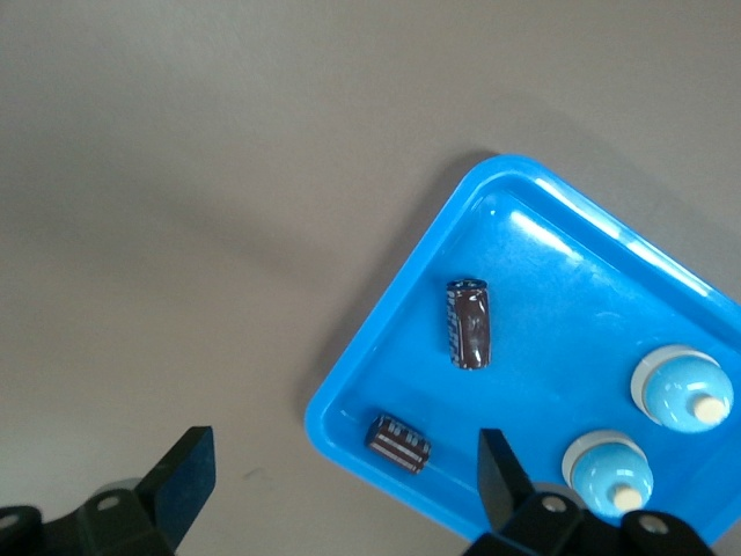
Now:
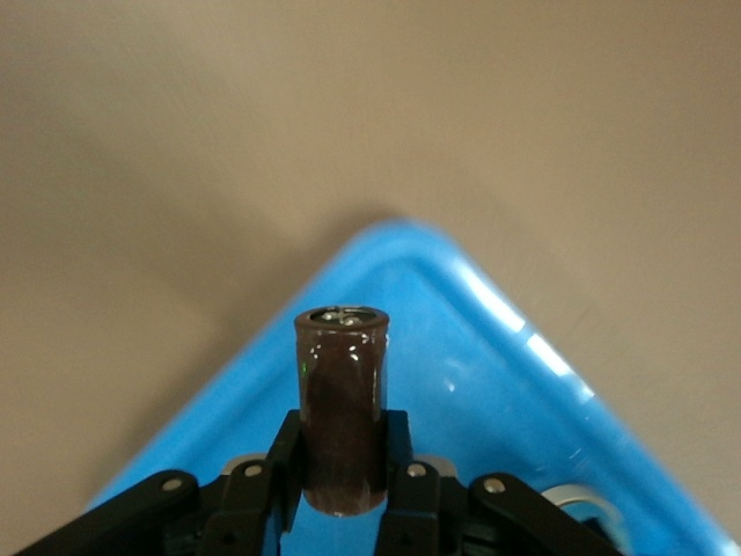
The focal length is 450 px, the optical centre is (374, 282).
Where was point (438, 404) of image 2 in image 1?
[545, 292]
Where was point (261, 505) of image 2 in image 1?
on the gripper
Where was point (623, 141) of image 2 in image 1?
[670, 37]
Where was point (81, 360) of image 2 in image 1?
[273, 307]
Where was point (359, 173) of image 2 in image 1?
[449, 120]
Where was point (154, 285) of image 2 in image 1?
[313, 241]
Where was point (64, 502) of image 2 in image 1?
[280, 412]
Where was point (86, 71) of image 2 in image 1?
[239, 94]
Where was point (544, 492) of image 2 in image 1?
[649, 351]
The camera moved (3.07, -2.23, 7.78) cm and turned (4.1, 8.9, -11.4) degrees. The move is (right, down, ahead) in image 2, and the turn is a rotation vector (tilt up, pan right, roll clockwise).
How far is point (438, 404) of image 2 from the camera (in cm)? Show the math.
Same point in image 1: (545, 292)
Lens distortion: small
Without the rotation = (545, 292) rotated by (-4.1, -8.9, 11.4) degrees = (462, 349)
Disparity in y = 349 - 404 = -55 px
Pixels from centre = 349 - 282 = 67 px
Depth = (focal length * move down - pixels from centre * move ahead) / disparity = (450 * (-2.23) - 67 * 7.78) / (-55) = (-1003.5 - 521.26) / (-55) = -1524.76 / (-55) = 27.7 cm
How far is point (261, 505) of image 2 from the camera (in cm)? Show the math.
Same point in image 1: it moves with the camera, so can't triangulate
Estimated depth ~ 9.8 cm
